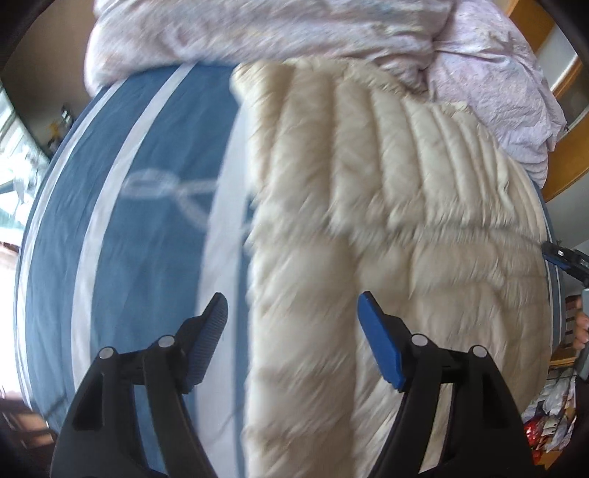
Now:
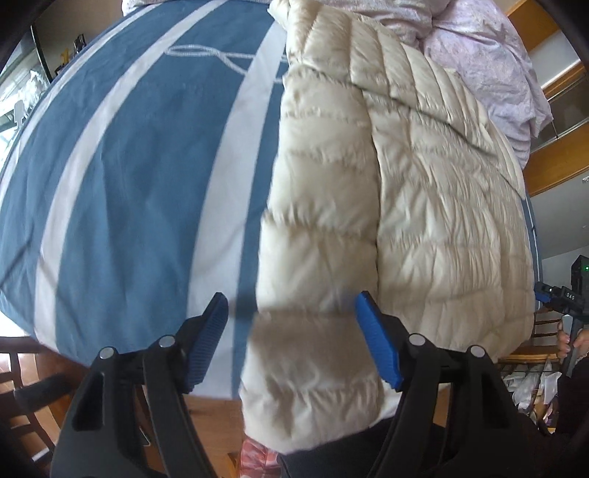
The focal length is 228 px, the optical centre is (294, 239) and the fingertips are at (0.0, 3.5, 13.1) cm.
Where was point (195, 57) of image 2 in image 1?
[151, 200]
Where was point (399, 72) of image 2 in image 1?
[403, 171]
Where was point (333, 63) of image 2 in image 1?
[307, 207]
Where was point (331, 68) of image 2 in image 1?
[305, 219]
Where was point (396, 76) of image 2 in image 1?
[399, 181]
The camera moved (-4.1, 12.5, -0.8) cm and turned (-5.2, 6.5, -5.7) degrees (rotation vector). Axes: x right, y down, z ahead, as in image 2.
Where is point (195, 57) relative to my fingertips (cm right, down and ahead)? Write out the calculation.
Match in image 1: (151, 200)
Lens distortion: too large to triangulate
Depth by eye ≈ 14.6 cm
Right of the camera ≈ -9.3 cm
Down from the camera ≈ -17.1 cm
Offset = (right, down, depth) − fingertips = (-9.3, -17.1, 14.6) − (0.0, 3.5, 13.1) = (-9.3, -20.6, 1.5) cm
Between the fingers? no
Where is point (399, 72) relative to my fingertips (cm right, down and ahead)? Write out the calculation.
Match in image 1: (403, 171)
Lens distortion: too large to triangulate
Depth by eye ≈ 18.3 cm
Right of the camera ≈ 11.8 cm
Down from the camera ≈ -18.7 cm
Offset = (right, down, depth) − fingertips = (11.8, -18.7, 18.3) − (0.0, 3.5, 13.1) = (11.8, -22.2, 5.2) cm
Between the fingers? no
